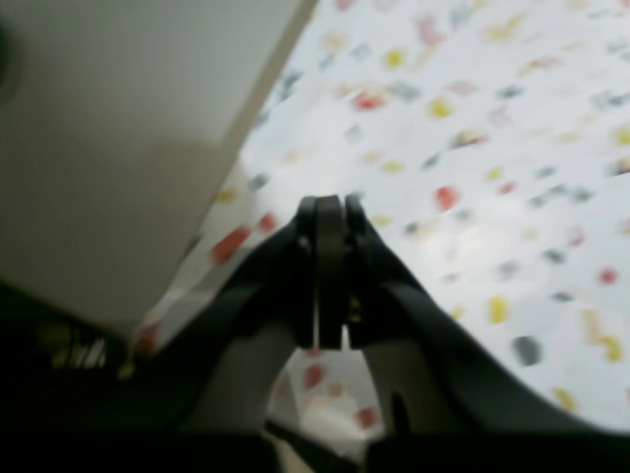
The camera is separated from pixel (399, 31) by 7.9 inches.
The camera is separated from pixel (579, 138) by 7.4 inches.
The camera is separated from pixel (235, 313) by 2.9 inches.
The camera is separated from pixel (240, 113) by 7.8 inches.
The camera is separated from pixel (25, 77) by 8.0 inches.
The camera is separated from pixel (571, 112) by 7.5 inches.
